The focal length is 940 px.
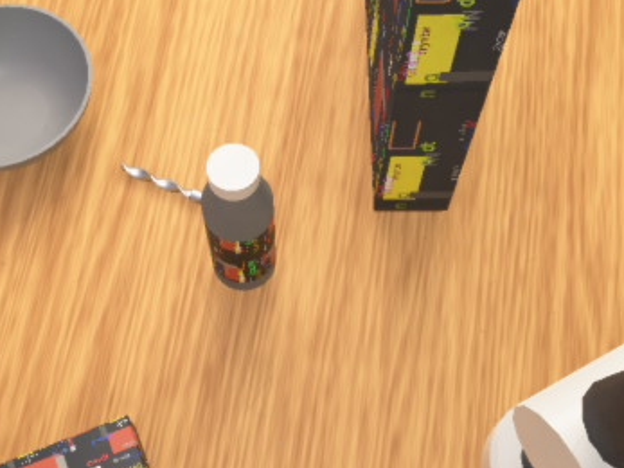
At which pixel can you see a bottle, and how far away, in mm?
(238, 218), 552 mm

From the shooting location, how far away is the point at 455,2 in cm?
46.6

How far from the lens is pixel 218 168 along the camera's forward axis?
0.531 metres

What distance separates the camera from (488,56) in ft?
1.664

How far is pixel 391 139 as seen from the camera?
0.582 meters

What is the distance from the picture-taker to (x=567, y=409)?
0.464 metres

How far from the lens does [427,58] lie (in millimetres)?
507

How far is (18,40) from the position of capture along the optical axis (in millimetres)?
706

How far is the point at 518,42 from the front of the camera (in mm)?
735
